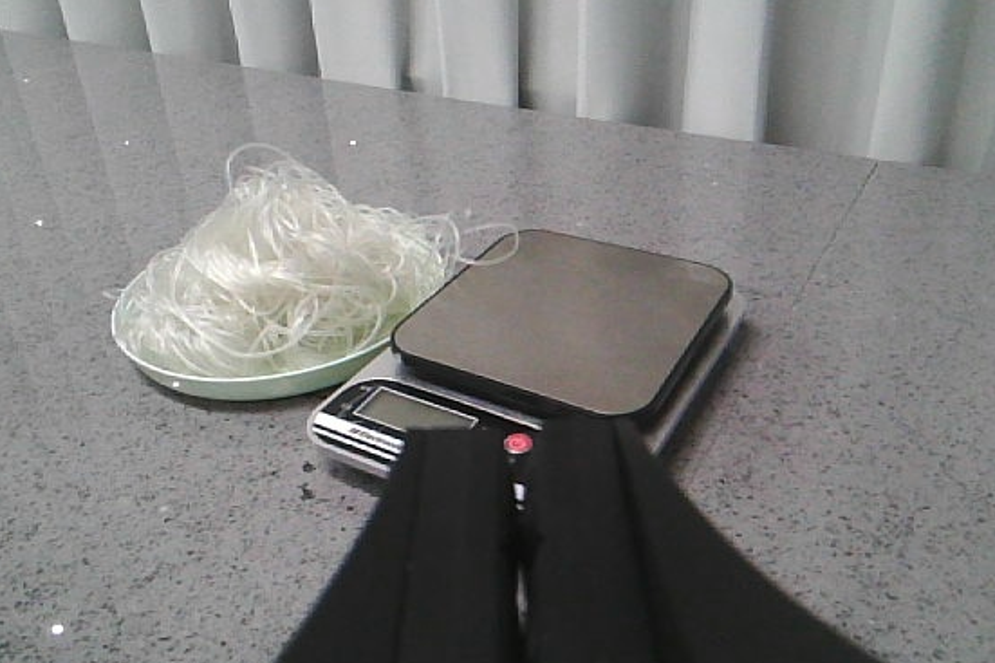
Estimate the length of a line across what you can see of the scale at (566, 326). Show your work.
Actual span ≈ 18.4 cm
Opposite edges: (372, 359), (736, 330)
Span in the image = √((736 − 372)² + (359 − 330)²) = 365 px
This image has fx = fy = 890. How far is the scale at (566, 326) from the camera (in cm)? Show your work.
Distance = focal length × actual span ÷ span in the image = 890 × 18.4 ÷ 365 = 44.9 cm
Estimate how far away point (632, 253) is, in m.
0.493
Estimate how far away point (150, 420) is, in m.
0.441
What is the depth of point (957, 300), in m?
0.506
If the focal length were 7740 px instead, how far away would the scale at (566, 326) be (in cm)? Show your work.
Distance = focal length × actual span ÷ span in the image = 7740 × 18.4 ÷ 365 = 390.2 cm
